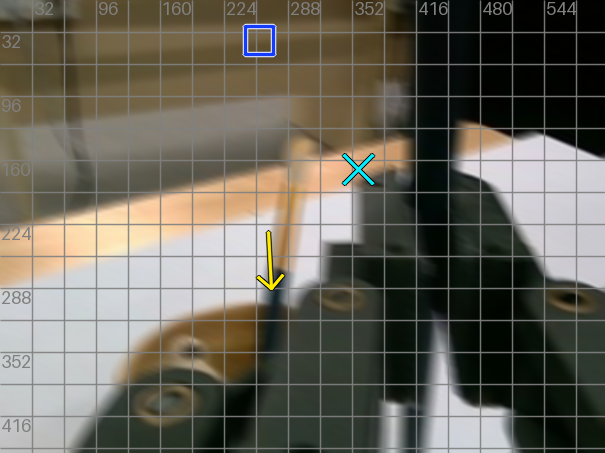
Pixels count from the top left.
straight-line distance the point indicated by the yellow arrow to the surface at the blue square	158.9 centimetres
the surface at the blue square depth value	168.2 centimetres
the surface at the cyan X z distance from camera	55.3 centimetres
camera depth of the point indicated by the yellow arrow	21.7 centimetres
